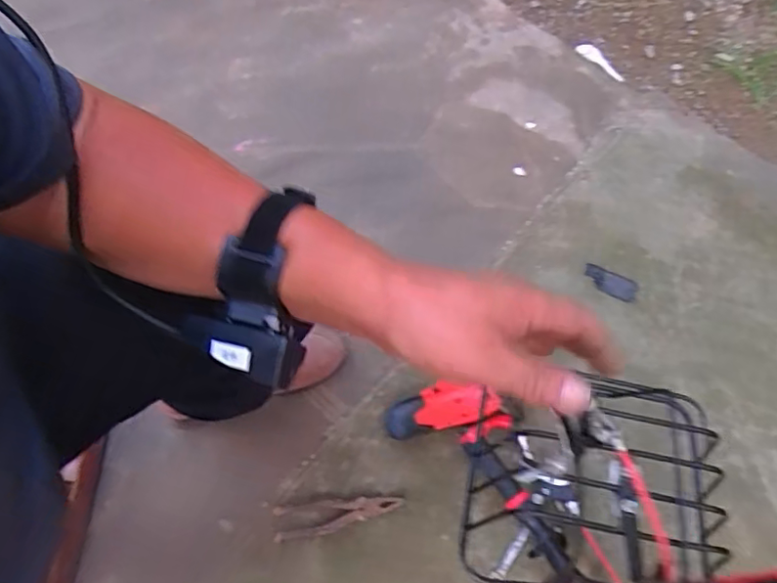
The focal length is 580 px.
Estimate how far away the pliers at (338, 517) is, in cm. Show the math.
Edge pixels: (276, 527), (404, 500)
Physical span across the view: about 17.6 cm
Span in pixels = sqrt((404 - 276)^2 + (527 - 500)^2) = 131 px
Distance from the camera = focal length * physical span / span in pixels = 580 * 17.6 / 131 = 77.9 cm
